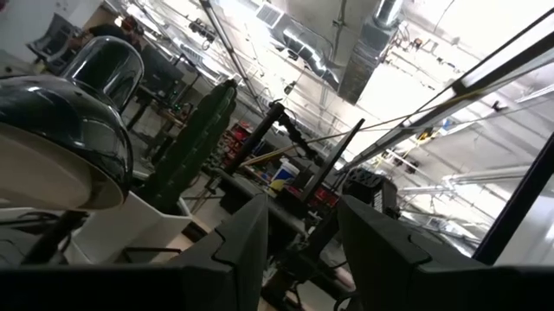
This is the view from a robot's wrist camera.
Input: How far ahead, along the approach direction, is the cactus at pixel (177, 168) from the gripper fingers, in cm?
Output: 30.9 centimeters.
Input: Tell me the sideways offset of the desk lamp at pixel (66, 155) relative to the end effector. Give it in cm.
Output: Left 14.8 centimeters.
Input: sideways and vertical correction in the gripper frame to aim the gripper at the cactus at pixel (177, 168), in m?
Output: Left 0.170 meters, down 0.110 meters.
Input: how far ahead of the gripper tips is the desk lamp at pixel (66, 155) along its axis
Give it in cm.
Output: 7.2 centimeters.
